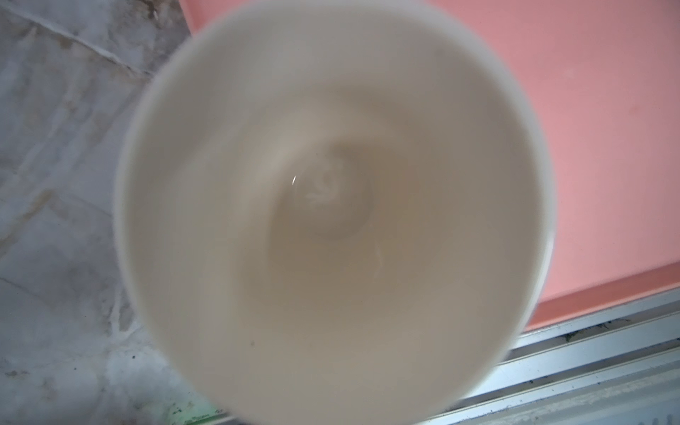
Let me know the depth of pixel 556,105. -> 138 mm
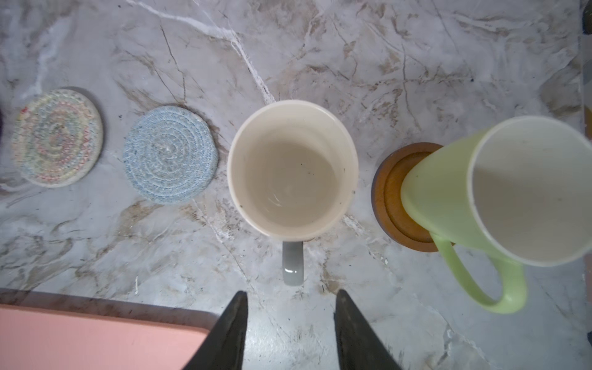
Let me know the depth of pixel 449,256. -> 186 mm
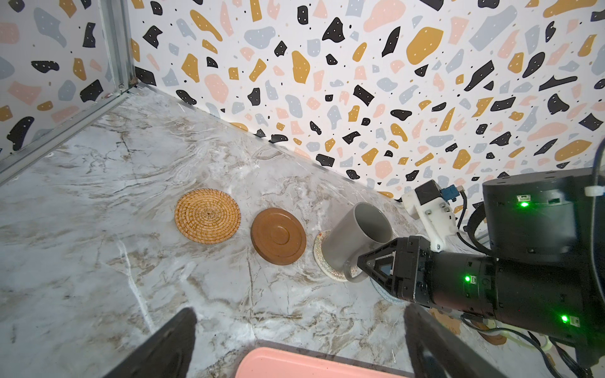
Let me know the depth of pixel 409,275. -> 231 mm
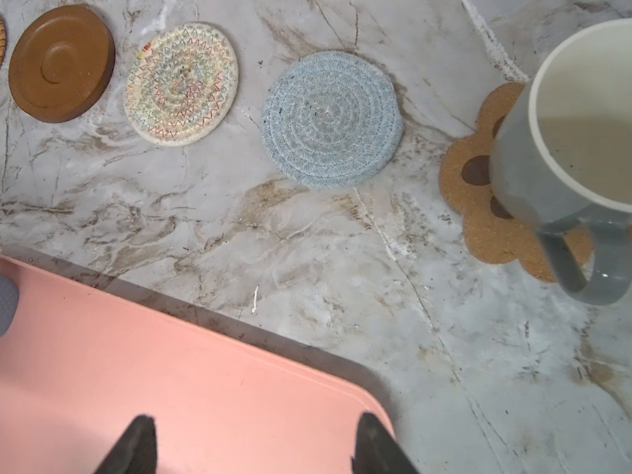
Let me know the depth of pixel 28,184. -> 333 mm
